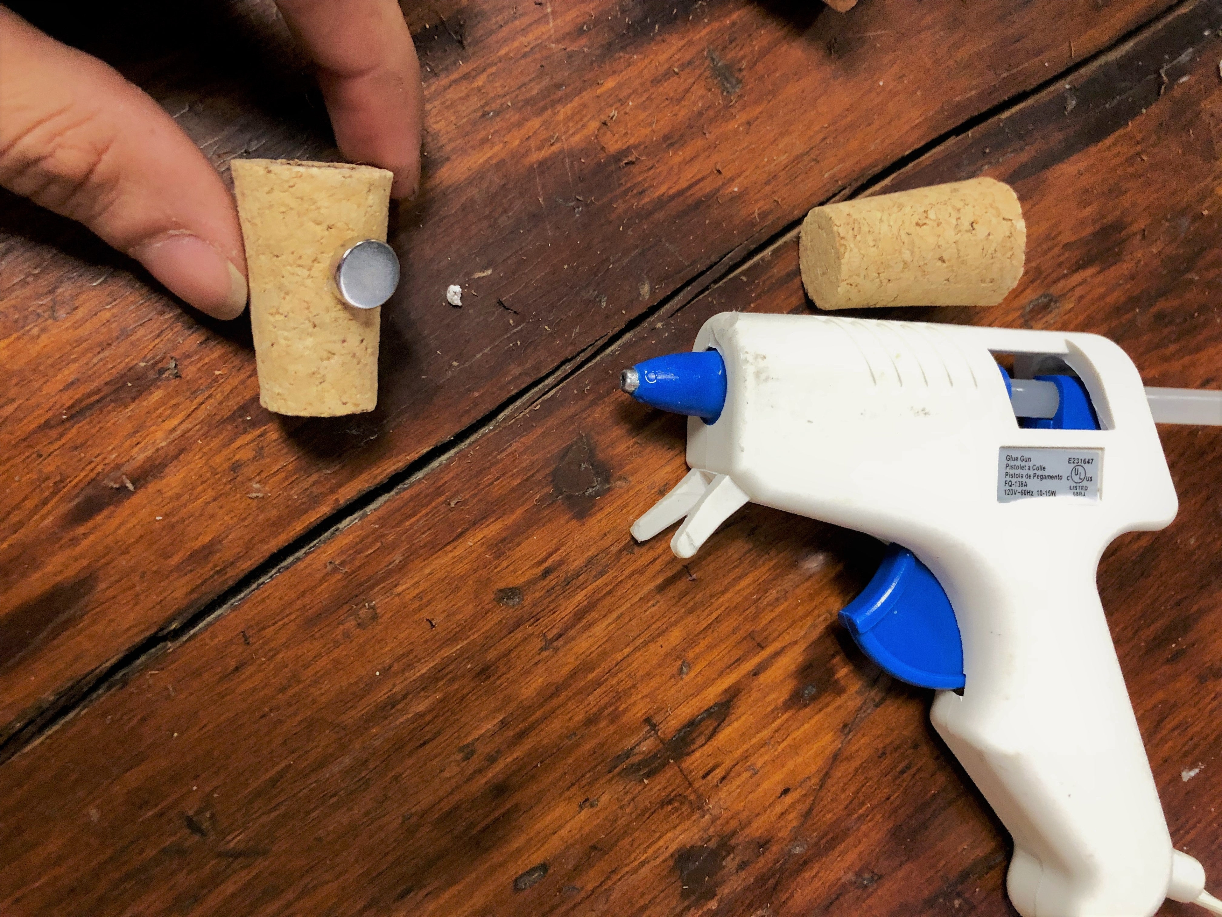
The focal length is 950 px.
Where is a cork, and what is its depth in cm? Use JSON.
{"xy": [298, 281], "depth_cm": 15.7}
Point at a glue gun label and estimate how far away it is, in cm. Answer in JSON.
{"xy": [1049, 473], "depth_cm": 17.8}
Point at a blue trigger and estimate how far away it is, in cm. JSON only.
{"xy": [907, 624], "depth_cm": 18.6}
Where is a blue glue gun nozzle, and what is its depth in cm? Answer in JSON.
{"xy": [679, 384], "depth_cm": 17.0}
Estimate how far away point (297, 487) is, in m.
0.179
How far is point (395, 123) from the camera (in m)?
0.169
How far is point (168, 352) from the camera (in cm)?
17.3
